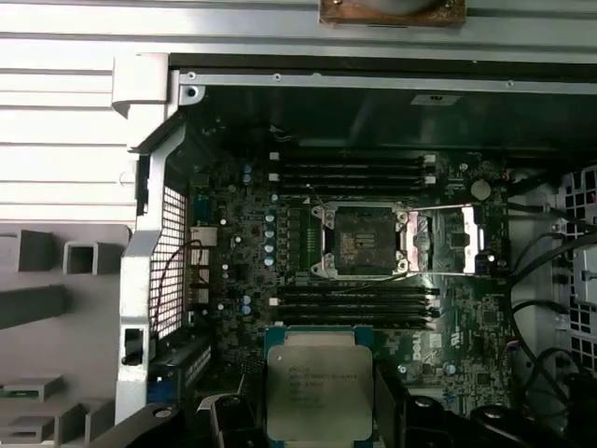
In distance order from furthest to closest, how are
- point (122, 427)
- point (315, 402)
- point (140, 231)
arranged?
point (140, 231)
point (315, 402)
point (122, 427)

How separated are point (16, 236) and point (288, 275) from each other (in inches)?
10.69

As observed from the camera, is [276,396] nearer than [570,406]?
Yes

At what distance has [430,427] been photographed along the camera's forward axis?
0.098 meters

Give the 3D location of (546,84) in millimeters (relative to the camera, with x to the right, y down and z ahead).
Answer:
(148, -85, 216)

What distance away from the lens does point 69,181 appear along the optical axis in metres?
0.379

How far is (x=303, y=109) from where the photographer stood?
0.262m

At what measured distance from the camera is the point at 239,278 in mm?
350

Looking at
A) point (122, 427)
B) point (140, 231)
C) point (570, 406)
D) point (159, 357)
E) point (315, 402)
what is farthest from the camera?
point (570, 406)

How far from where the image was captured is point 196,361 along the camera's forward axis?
0.926 feet

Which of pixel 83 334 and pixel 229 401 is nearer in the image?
pixel 229 401

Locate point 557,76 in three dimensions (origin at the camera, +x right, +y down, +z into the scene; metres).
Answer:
(0.154, -0.089, 0.216)

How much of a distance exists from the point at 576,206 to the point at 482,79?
225 millimetres

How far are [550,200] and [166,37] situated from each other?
44.0cm

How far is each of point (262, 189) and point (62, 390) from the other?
274mm

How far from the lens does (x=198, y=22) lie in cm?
39.5

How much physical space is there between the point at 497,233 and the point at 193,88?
309mm

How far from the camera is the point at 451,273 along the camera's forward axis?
1.161 ft

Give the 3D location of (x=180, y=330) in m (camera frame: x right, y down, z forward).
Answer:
(-0.095, 0.085, 0.303)

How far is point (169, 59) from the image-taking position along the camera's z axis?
213 millimetres

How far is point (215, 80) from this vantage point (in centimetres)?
21.4

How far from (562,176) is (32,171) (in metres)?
0.545

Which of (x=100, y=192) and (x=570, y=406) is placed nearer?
(x=570, y=406)
